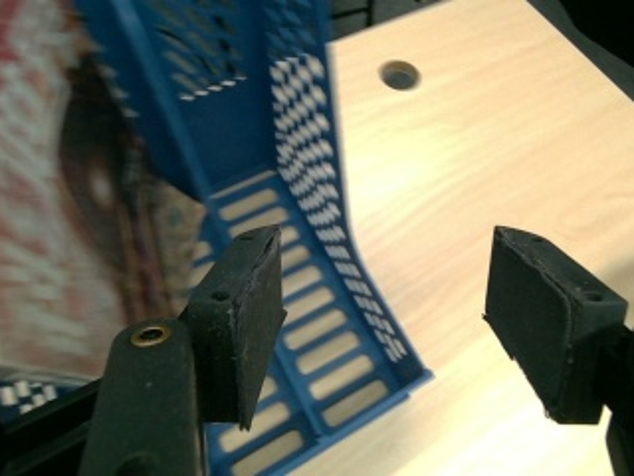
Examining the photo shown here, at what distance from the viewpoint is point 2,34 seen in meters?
0.19

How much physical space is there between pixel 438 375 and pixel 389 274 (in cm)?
10.3

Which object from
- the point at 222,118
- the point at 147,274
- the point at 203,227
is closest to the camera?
the point at 147,274

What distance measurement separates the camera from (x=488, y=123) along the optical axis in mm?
496

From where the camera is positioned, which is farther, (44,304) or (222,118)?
(222,118)

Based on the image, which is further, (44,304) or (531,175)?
(531,175)

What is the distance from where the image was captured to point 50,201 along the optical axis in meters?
0.20

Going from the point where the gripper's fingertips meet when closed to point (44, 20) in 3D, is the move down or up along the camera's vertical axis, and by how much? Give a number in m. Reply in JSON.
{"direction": "up", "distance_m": 0.111}

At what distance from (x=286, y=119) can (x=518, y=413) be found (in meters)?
0.32

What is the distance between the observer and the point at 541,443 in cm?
35.3

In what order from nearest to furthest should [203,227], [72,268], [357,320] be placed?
[72,268] → [357,320] → [203,227]

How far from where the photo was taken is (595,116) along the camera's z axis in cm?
50.5

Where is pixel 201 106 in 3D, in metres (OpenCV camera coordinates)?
(-0.089, -0.102, 0.341)

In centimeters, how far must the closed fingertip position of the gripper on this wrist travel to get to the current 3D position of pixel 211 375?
5.4

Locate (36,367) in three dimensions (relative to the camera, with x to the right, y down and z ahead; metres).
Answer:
(-0.089, 0.041, 0.143)

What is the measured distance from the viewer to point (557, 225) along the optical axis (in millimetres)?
441

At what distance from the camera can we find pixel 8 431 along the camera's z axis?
65 millimetres

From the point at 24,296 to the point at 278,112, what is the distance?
0.794 feet

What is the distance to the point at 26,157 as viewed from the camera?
19.0cm

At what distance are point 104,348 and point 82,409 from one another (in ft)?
0.47

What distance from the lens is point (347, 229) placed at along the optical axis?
318mm

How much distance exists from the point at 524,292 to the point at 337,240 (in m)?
0.27

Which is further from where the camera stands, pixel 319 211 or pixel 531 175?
pixel 531 175

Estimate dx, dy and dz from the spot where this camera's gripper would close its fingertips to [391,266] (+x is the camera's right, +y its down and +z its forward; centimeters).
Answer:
(5.5, 2.1, 30.6)

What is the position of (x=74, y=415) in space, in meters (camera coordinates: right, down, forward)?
(-0.037, 0.027, 0.069)

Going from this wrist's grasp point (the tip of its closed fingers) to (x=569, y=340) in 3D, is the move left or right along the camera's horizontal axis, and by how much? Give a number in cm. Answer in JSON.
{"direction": "right", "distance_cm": 2.5}

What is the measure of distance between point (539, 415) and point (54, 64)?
42.9 cm
